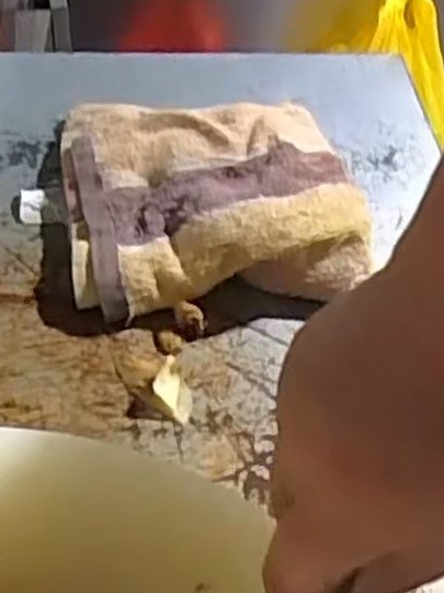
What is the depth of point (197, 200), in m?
0.466
